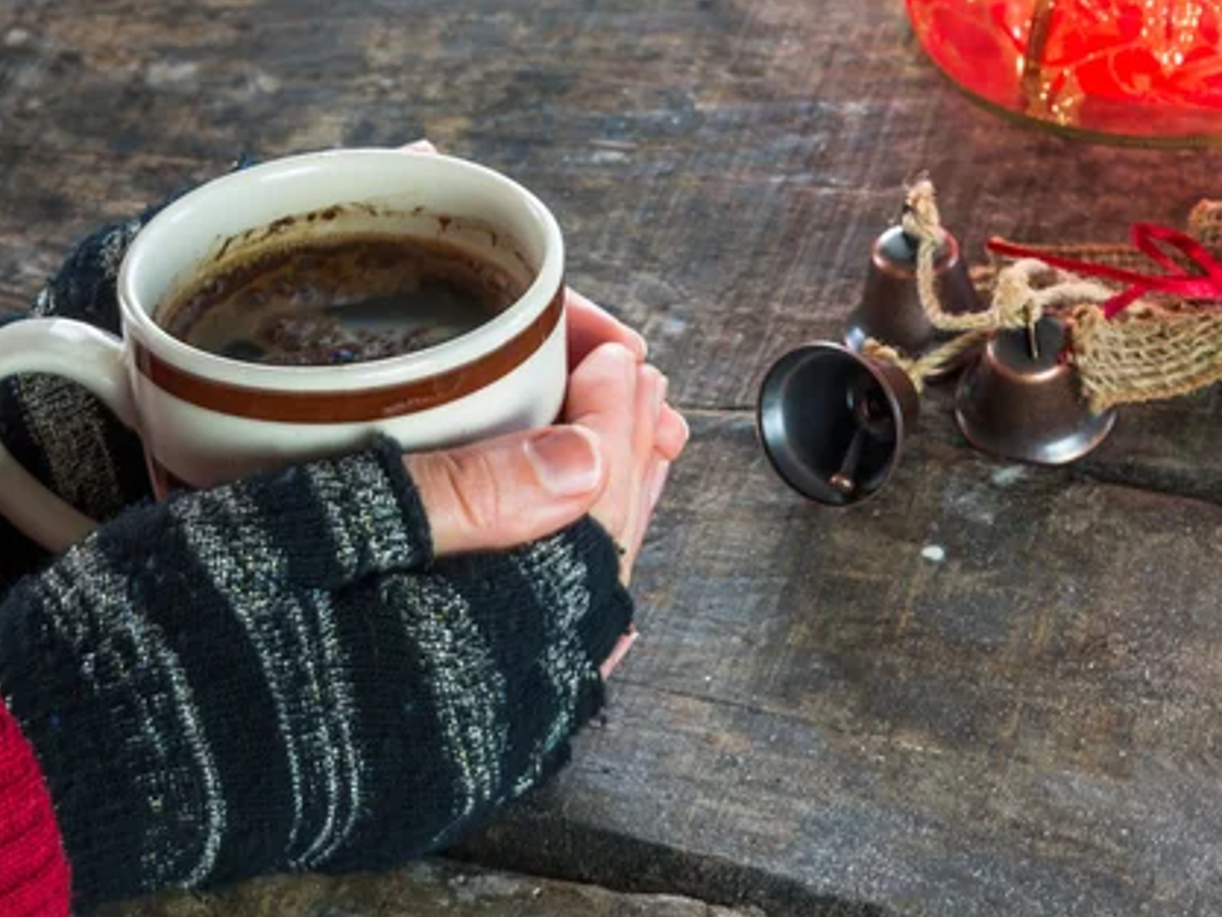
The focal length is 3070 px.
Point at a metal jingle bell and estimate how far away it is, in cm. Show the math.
Location: (1030, 399)
Edges: (983, 347), (1079, 458)
Apparent size = √((1079 − 983)² + (458 − 347)²) = 147 px
Physical size ≈ 3.2 cm
Distance = focal length × physical size / apparent size = 3070 × 3.2 / 147 = 66.8 cm
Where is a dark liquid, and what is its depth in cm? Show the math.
Location: (341, 300)
Edges: (165, 317), (526, 285)
Apparent size = √((526 − 165)² + (317 − 285)²) = 362 px
Physical size ≈ 7.1 cm
Distance = focal length × physical size / apparent size = 3070 × 7.1 / 362 = 60.2 cm
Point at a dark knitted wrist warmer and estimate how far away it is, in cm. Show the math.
Location: (294, 678)
Edges: (13, 713), (622, 631)
Apparent size = √((622 − 13)² + (713 − 631)²) = 614 px
Physical size ≈ 11.6 cm
Distance = focal length × physical size / apparent size = 3070 × 11.6 / 614 = 58.0 cm
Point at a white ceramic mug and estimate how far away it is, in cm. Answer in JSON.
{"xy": [285, 402], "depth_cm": 55.3}
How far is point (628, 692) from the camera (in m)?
0.625
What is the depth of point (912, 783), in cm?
60.0
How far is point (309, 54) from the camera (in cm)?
82.7
